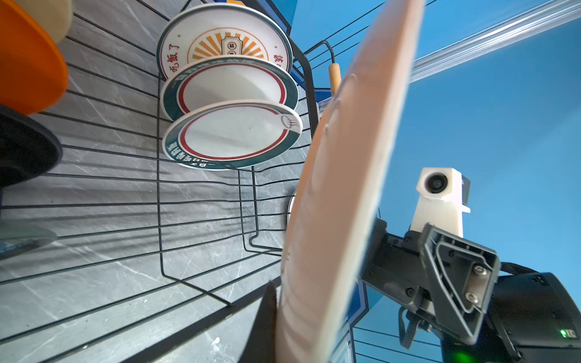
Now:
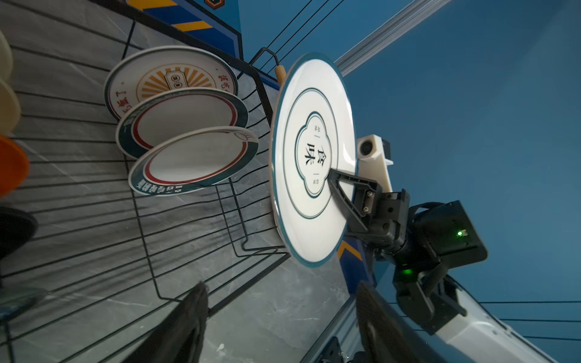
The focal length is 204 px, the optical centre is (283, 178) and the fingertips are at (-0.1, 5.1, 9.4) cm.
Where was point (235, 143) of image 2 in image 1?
[276, 129]
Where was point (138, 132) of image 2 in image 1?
[183, 93]
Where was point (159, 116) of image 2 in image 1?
[207, 82]
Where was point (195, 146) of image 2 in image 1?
[237, 121]
